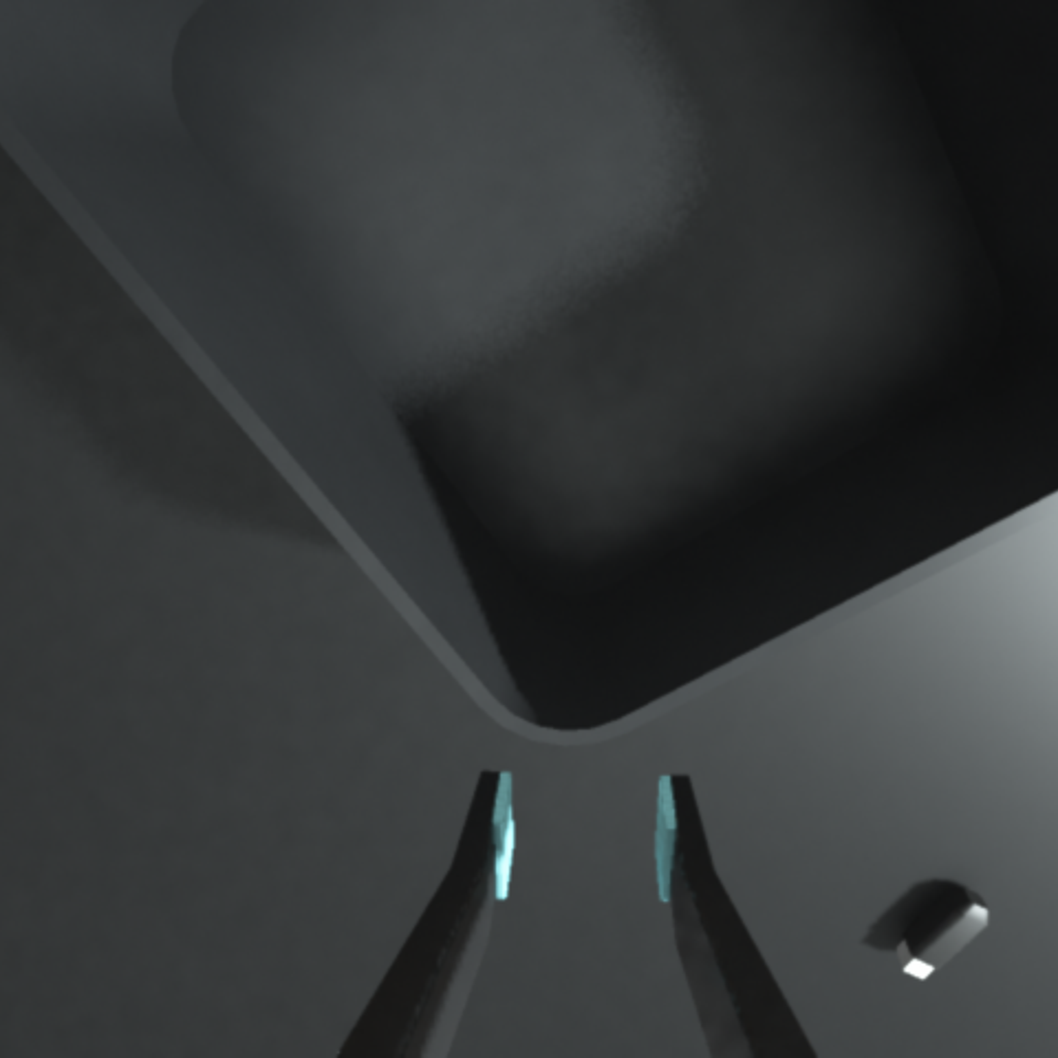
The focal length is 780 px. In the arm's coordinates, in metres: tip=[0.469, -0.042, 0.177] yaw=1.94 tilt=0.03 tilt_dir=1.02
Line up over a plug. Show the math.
Plug: at (942, 931)
Where the gripper would land: (582, 527)
Gap right in the image ~ 0.176 m
Gap up in the image ~ -0.204 m
Image right, in the arm's axes = (cos(yaw), sin(yaw)) = (cos(1.94), sin(1.94)) = (-0.361, 0.933)
Image up, in the arm's axes = (-sin(yaw), cos(yaw)) = (-0.933, -0.361)
Move = gap right * image right + gap up * image up = 0.176 * (-0.361, 0.933) + (-0.204) * (-0.933, -0.361) = (0.127, 0.238) m
Goal = tip + move = (0.469, -0.042) + (0.127, 0.238) = (0.596, 0.196) m
Length of the move = sqrt(0.127**2 + 0.238**2) = 0.270 m
Lined up already (within 0.02 m)? 0.270 >= 0.02, so no
